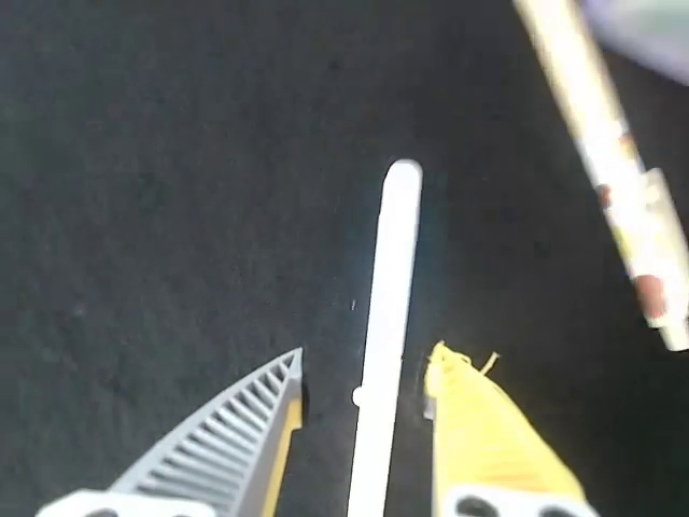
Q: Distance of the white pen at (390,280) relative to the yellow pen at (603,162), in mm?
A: Around 81 millimeters.
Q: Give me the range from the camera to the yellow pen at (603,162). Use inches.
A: Around 6.4 inches.
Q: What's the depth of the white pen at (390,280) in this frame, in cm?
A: Around 17.1 centimeters.
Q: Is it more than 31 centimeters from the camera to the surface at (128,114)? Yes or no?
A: No.
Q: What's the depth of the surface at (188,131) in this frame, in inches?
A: Around 6.3 inches.
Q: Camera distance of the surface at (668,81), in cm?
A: Around 15.7 centimeters.
